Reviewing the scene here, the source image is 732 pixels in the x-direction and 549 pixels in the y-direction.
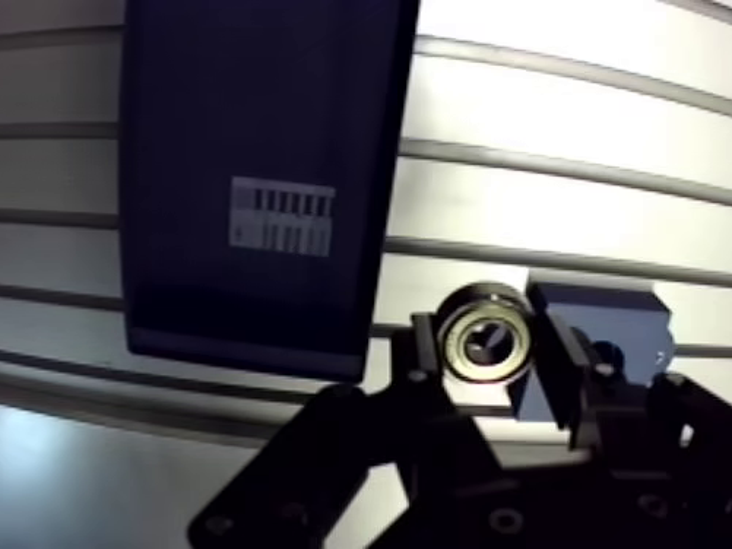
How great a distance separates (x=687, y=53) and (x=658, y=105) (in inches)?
1.31

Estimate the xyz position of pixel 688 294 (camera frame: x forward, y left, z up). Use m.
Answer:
(0.290, -0.189, -0.011)

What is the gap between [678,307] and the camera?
0.293m

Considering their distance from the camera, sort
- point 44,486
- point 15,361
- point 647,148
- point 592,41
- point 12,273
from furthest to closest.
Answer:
point 44,486 > point 15,361 > point 12,273 > point 647,148 > point 592,41

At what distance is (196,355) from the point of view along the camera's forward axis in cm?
27.5

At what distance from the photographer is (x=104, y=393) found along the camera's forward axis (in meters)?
0.325

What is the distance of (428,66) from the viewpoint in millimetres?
245

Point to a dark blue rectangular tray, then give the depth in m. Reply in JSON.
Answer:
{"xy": [256, 175], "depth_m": 0.261}

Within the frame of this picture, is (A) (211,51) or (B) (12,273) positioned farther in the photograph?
(B) (12,273)

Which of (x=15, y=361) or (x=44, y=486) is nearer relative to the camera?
(x=15, y=361)

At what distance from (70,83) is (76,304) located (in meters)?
0.129

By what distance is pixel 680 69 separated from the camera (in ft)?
0.780

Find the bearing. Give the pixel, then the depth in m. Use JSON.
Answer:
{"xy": [488, 335], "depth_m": 0.176}

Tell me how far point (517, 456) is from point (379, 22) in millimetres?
263

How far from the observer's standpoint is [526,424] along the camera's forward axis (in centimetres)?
32.7

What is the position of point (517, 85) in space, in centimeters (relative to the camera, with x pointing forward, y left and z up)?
(24.7, -7.1, 8.9)

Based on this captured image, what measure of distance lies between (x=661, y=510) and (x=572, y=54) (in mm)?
222

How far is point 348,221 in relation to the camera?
269mm

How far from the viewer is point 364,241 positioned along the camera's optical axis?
0.890 feet
